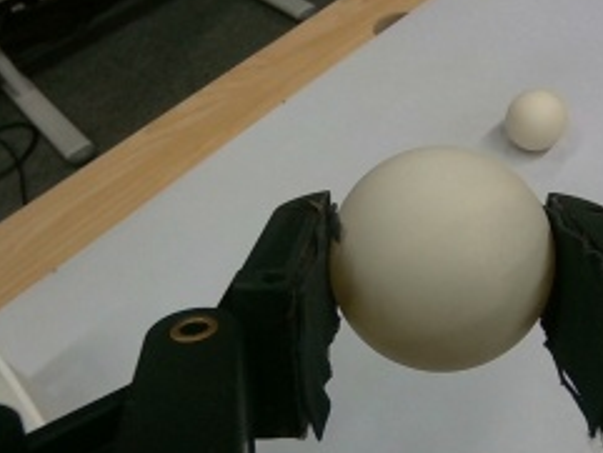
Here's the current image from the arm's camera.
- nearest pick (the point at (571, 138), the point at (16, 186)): The point at (571, 138).
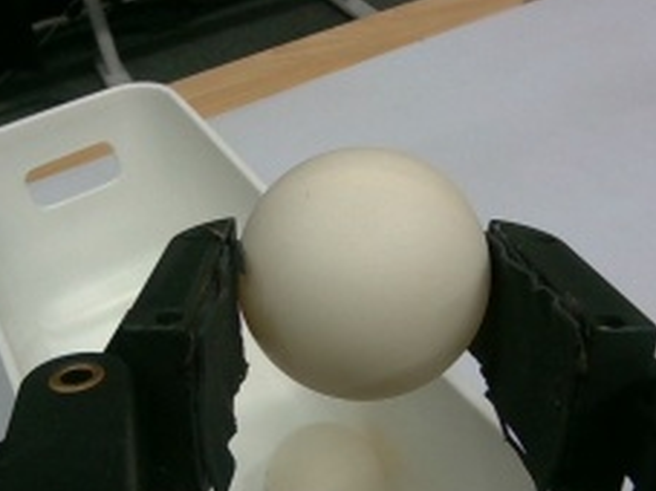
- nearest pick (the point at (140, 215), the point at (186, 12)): The point at (140, 215).
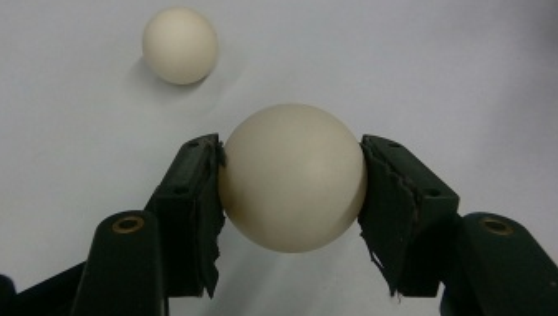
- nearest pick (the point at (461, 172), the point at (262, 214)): The point at (262, 214).
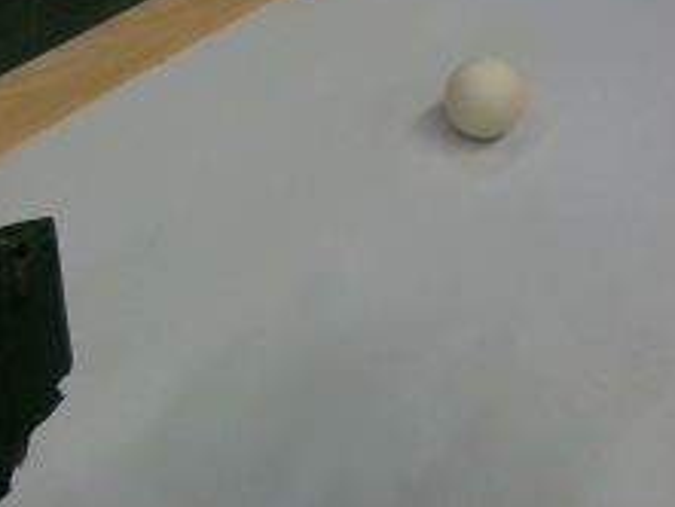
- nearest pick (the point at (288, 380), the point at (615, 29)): The point at (288, 380).
